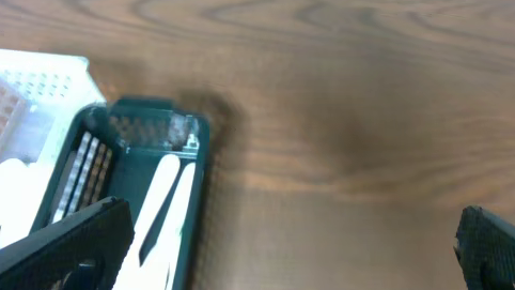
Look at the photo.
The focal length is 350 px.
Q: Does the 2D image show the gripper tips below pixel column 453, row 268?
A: no
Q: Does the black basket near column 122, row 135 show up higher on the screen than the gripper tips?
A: yes
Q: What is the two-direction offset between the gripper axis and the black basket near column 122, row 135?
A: 183 millimetres left / 114 millimetres down
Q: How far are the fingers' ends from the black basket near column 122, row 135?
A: 329 millimetres
